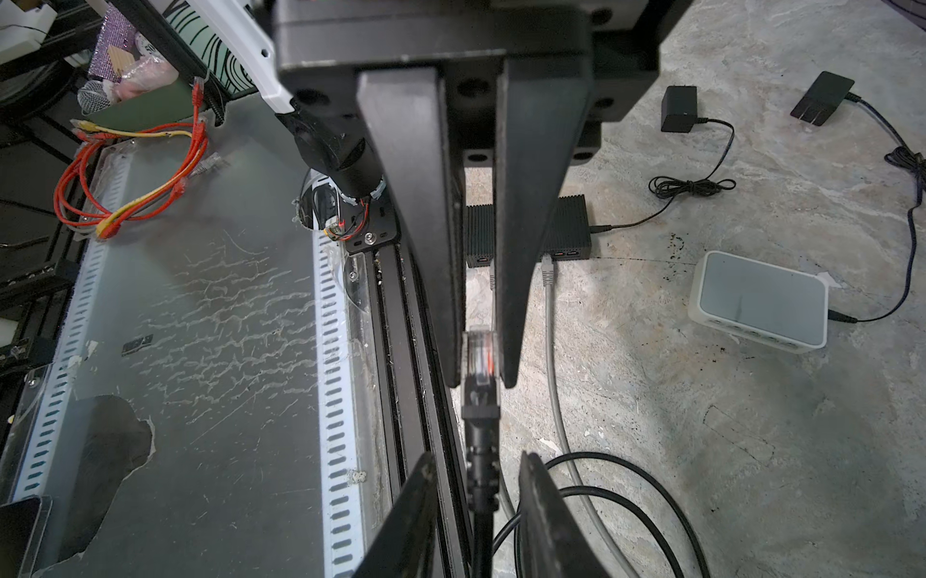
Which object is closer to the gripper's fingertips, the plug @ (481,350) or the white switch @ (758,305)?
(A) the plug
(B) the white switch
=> A
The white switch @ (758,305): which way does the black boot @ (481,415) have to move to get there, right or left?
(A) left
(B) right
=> B
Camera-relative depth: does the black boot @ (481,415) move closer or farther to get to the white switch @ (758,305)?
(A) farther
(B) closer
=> A
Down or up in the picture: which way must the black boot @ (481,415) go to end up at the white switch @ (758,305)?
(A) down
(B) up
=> B
